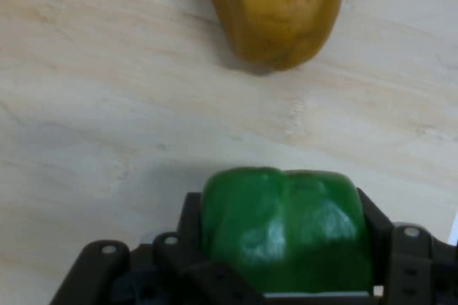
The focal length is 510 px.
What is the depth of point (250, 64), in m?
0.250
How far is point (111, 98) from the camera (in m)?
0.254
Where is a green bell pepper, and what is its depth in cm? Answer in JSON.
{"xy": [286, 228], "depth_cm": 15.6}
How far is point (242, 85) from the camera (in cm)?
25.2
